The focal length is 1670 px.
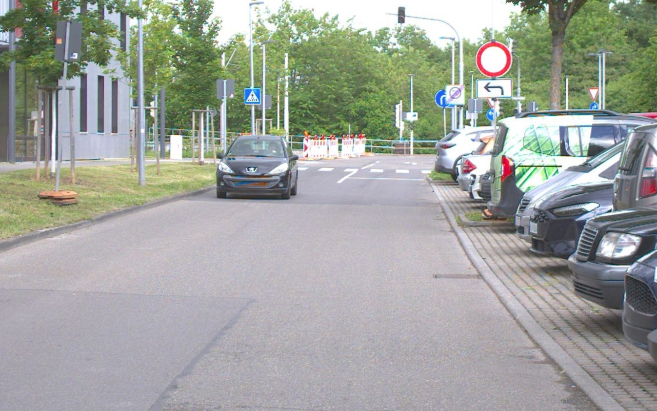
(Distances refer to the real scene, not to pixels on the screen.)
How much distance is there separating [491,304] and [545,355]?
12.0 ft

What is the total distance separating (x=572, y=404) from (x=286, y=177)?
27509 millimetres

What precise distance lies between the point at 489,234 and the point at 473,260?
4986 mm

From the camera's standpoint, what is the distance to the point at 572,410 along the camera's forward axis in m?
9.76

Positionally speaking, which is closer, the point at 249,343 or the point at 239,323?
the point at 249,343

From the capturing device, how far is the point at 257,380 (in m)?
10.6

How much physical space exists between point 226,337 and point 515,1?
59.5ft

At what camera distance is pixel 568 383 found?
35.4ft

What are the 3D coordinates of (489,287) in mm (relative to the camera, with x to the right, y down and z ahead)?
(1691, 852, 17551)

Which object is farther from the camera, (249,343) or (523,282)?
(523,282)

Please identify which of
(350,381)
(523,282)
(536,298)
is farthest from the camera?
(523,282)

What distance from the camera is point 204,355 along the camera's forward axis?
11603 mm

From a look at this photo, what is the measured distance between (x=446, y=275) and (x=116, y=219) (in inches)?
340

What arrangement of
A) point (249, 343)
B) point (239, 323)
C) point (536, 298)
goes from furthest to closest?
1. point (536, 298)
2. point (239, 323)
3. point (249, 343)

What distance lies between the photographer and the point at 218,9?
57.7 meters

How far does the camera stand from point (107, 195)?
106ft

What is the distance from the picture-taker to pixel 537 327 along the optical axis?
1374cm

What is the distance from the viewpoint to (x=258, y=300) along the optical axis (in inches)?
605

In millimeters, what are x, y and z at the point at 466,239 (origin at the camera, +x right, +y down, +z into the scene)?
(2059, 514, 25096)

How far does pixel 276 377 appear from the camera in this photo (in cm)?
1066

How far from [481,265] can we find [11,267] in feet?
18.9

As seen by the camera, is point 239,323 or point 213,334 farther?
point 239,323

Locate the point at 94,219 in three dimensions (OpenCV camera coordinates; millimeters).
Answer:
(-3521, 216, 25121)
